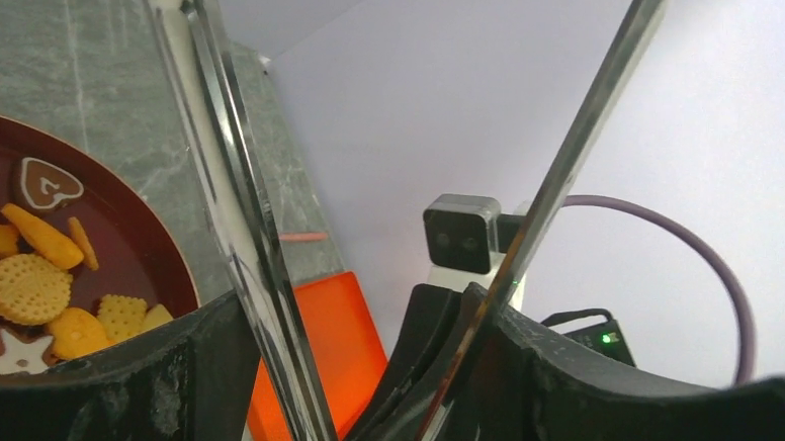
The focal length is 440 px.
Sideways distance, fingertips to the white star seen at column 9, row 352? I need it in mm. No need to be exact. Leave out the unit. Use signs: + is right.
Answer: -219
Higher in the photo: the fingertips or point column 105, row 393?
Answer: the fingertips
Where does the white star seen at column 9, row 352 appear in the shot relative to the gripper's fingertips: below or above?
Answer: below
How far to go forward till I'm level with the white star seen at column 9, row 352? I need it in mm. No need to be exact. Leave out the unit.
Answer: 27
